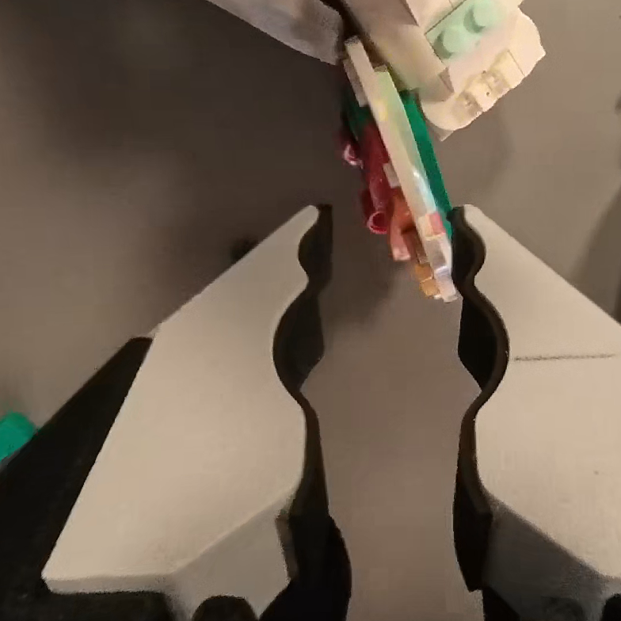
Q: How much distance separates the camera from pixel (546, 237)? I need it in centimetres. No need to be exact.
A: 19 centimetres
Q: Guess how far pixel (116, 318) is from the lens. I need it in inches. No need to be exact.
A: 7 inches
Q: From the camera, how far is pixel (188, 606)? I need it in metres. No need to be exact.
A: 0.07 metres
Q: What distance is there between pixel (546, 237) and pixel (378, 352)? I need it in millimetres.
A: 64 millimetres
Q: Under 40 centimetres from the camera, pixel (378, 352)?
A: Yes
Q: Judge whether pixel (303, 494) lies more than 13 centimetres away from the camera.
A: No
